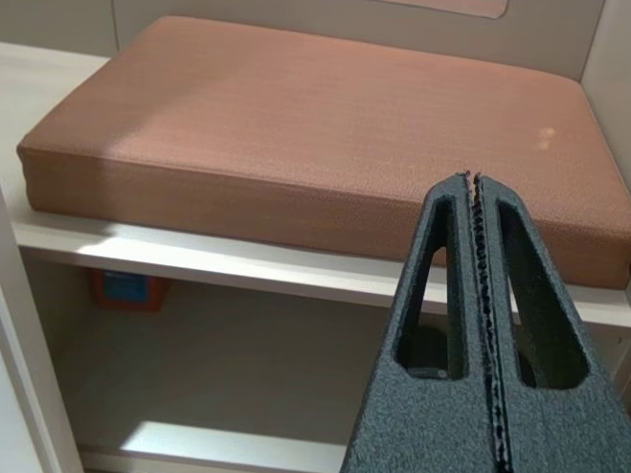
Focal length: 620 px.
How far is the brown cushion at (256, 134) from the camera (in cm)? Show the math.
Physical span ≈ 67.0 cm
Endpoints: (55, 106), (625, 186)
Span in the image = √((625 − 55)² + (186 − 106)²) = 576 px
Distance from the camera = focal length × physical span / span in the image = 620 × 67.0 / 576 = 72.1 cm
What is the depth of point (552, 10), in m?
0.97
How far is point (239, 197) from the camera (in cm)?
66.6
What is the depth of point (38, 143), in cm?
65.0
